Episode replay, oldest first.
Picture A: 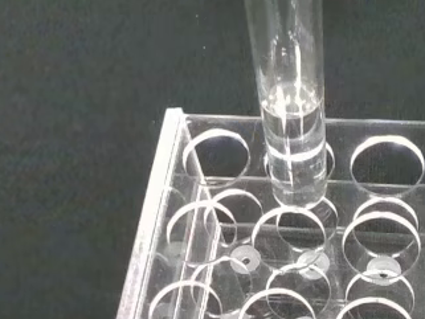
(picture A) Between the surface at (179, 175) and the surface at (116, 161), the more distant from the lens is the surface at (116, 161).
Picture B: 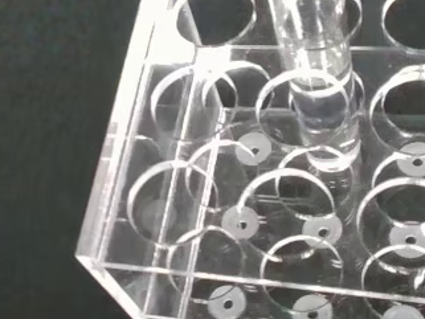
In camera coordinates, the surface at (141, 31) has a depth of 18.7 cm.
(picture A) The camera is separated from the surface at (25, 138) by 34.0 cm.
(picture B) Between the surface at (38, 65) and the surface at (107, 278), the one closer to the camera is the surface at (107, 278).
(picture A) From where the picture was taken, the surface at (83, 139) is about 33.5 cm away.
